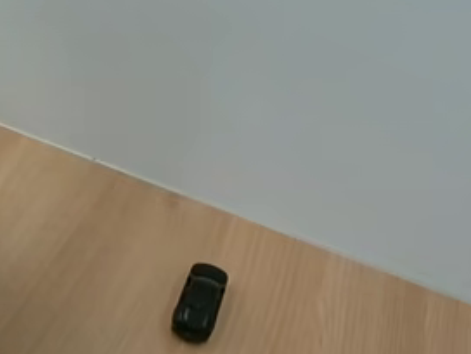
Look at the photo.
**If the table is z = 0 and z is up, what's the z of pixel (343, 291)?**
About 0.0cm

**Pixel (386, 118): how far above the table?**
About 12.2cm

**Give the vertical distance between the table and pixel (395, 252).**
About 1.9cm

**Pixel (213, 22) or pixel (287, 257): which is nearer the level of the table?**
Pixel (287, 257)

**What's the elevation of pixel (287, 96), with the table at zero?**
About 11.1cm

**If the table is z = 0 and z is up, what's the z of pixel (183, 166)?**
About 2.5cm

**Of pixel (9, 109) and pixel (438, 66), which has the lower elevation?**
Pixel (9, 109)

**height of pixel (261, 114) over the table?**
About 9.1cm

